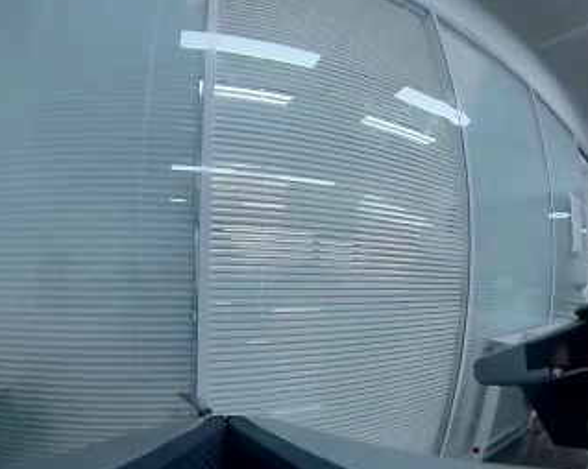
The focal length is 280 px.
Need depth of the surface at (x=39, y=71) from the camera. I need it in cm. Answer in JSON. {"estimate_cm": 48.1}
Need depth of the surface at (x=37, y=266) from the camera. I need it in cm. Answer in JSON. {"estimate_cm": 44.6}
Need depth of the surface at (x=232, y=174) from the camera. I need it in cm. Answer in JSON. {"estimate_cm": 66.9}
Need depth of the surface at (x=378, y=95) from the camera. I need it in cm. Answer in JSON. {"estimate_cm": 90.4}
